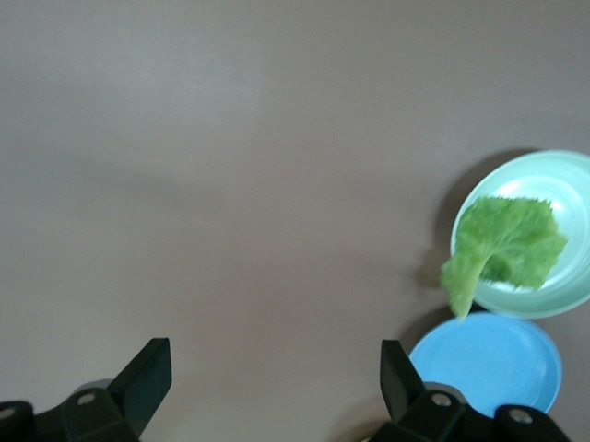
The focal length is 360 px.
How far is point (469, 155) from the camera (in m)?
0.413
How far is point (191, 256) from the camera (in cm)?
46.2
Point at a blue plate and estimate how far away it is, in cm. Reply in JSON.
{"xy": [489, 364], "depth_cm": 46.7}
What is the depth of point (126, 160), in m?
0.436
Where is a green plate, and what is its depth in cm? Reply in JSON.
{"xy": [572, 180], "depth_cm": 40.2}
